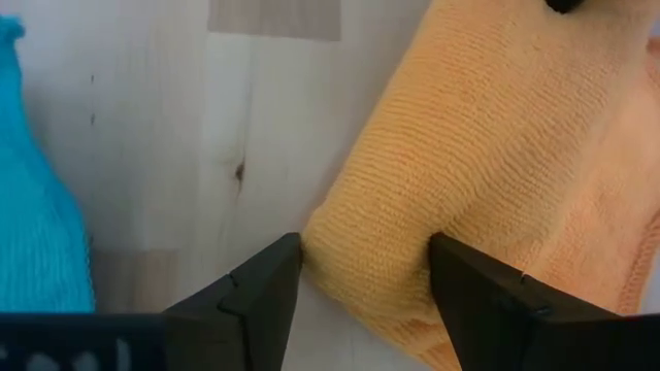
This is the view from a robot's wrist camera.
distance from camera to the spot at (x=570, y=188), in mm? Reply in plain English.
109 mm.

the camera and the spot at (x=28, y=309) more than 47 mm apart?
yes

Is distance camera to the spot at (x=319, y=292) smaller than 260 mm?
yes

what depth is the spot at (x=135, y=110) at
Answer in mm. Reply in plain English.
The camera is 104 mm from the spot at (x=135, y=110).

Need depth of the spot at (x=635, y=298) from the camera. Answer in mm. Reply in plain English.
The camera is 124 mm from the spot at (x=635, y=298).

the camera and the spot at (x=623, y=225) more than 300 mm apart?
no

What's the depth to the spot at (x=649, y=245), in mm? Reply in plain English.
Depth: 127 mm.

